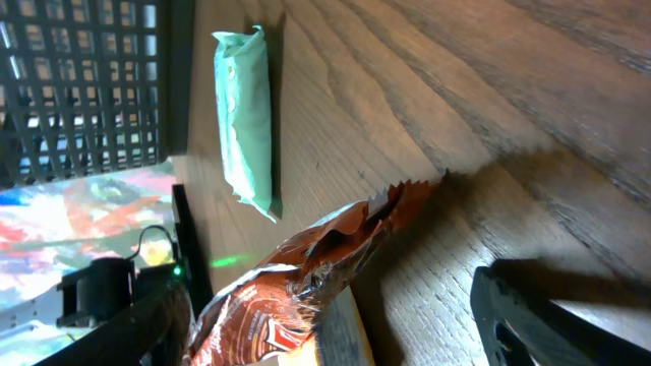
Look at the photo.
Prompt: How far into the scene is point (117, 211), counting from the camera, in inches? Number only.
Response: 43.4

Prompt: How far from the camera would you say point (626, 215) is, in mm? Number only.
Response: 67

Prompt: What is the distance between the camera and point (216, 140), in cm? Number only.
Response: 37.3

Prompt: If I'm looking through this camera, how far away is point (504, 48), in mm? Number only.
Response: 86

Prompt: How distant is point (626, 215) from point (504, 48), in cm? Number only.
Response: 4.8

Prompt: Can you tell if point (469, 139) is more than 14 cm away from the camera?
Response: no

